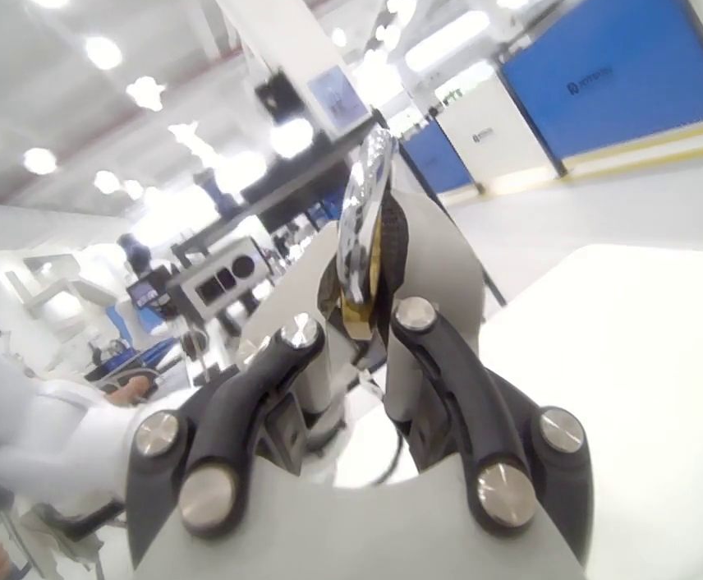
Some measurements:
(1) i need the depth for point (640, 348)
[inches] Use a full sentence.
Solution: The distance from the camera to point (640, 348) is 16.5 in.
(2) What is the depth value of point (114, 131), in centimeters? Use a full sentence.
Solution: The estimated depth of point (114, 131) from the camera is 479.7 cm.
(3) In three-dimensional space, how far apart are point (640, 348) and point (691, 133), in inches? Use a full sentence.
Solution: Point (640, 348) and point (691, 133) sit about 95.3 in from each other.
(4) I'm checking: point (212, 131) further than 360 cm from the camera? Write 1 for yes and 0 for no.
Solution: 1
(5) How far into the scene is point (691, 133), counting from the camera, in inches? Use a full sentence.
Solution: The distance from the camera to point (691, 133) is 77.5 in.
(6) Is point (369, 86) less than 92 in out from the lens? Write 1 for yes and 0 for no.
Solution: 0
